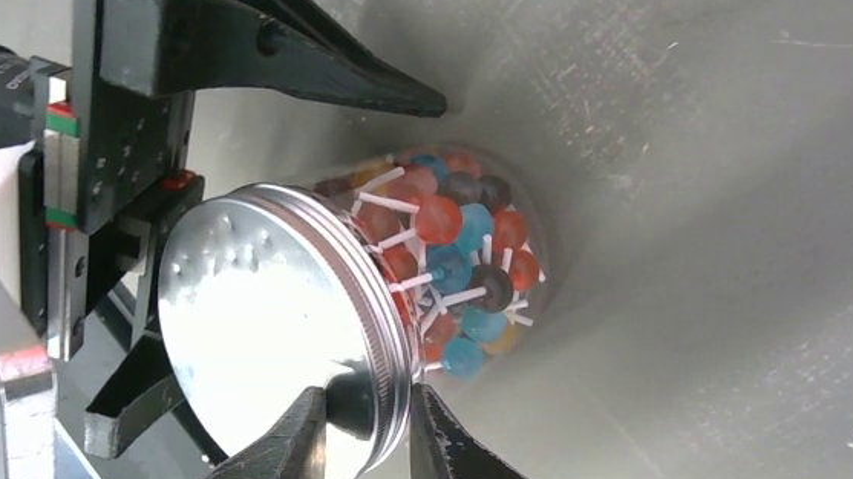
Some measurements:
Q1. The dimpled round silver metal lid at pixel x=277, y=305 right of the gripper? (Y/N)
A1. N

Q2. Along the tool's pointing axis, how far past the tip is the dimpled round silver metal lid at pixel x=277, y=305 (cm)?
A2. Close to 1.8cm.

